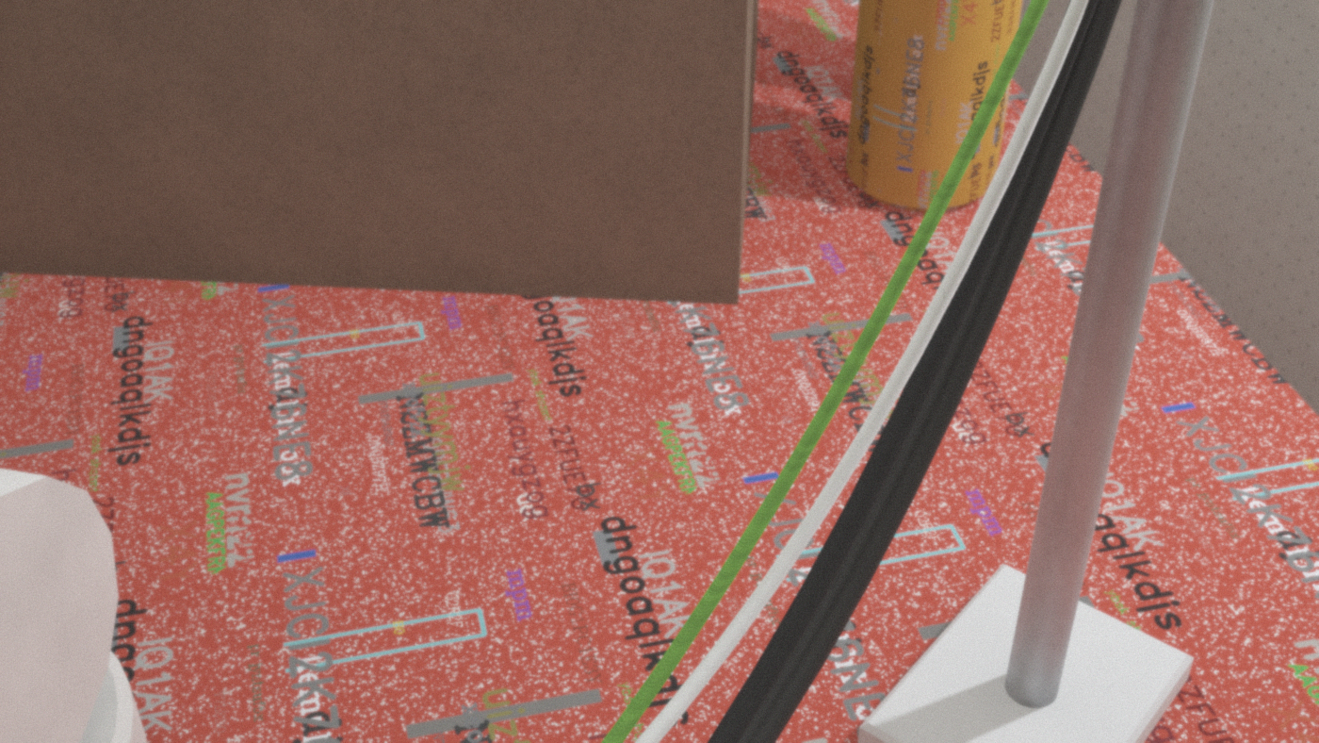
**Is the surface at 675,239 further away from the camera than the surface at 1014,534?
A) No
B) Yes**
B

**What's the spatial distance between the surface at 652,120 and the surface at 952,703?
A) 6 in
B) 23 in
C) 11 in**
C

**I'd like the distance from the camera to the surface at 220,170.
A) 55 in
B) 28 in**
B

